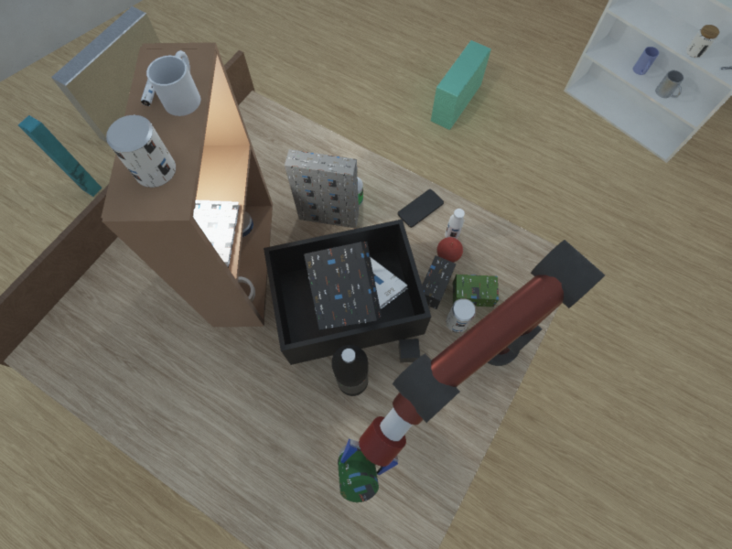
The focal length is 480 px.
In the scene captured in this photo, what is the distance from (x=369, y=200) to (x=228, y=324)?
599 millimetres

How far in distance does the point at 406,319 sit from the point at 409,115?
5.272 ft

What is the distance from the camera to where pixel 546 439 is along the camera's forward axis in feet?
6.297

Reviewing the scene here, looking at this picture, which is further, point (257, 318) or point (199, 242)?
point (257, 318)

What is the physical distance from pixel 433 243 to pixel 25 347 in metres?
1.259

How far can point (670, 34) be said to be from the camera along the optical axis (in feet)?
6.824

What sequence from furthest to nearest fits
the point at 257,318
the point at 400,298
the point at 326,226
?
1. the point at 326,226
2. the point at 400,298
3. the point at 257,318

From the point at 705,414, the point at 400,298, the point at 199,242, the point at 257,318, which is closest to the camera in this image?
the point at 199,242

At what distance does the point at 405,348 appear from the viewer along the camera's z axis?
135.1cm

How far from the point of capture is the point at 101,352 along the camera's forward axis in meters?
1.407

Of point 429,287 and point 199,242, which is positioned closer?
point 199,242

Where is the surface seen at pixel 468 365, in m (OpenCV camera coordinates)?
(0.201, 0.177, 0.940)

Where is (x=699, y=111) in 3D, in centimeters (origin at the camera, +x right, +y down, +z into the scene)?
(153.8, -75.3, 222.5)

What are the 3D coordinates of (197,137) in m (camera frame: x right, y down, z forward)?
(-0.317, -0.257, 0.907)

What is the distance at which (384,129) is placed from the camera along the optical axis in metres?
2.514

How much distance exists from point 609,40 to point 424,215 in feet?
5.371

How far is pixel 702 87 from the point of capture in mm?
2237

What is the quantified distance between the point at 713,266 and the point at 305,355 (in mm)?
1976

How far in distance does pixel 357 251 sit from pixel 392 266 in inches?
11.69

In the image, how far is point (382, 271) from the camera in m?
1.379

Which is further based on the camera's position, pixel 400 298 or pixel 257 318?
pixel 400 298

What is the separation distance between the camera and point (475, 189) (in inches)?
93.25

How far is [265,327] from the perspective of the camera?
4.703ft
